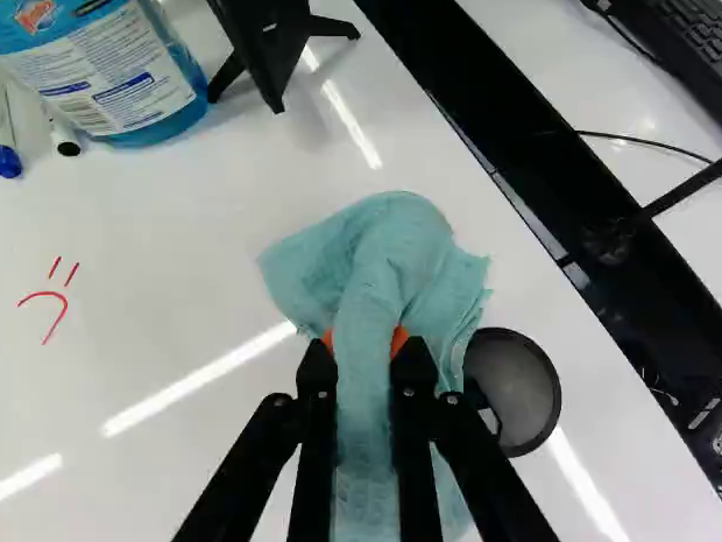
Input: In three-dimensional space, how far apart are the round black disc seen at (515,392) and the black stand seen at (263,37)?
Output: 0.287 metres
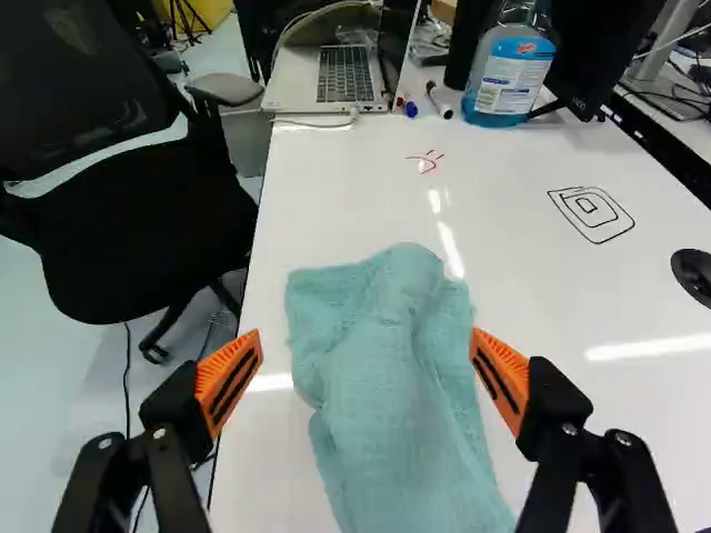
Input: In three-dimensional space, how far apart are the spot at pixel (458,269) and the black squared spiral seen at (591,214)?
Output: 0.206 metres
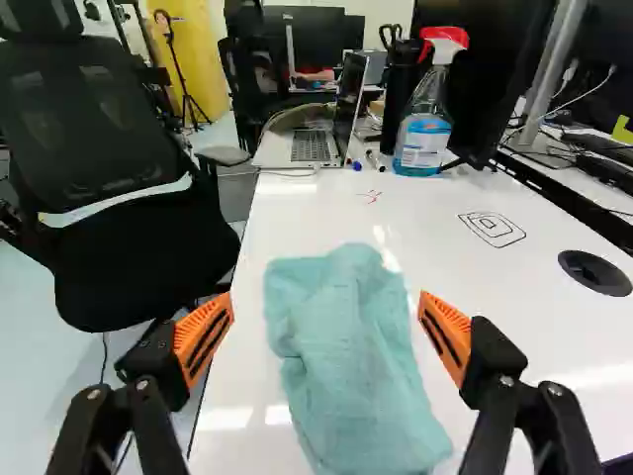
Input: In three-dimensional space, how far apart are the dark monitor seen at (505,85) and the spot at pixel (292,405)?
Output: 0.596 metres
